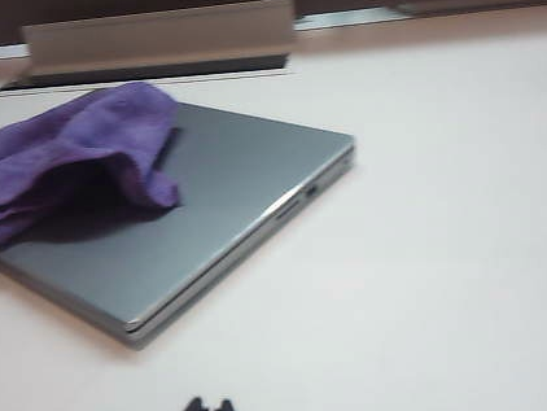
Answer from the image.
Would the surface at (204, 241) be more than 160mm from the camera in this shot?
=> Yes.
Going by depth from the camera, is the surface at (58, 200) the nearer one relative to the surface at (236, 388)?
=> No.
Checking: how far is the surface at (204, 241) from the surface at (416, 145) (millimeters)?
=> 197
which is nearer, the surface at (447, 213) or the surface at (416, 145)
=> surface at (447, 213)
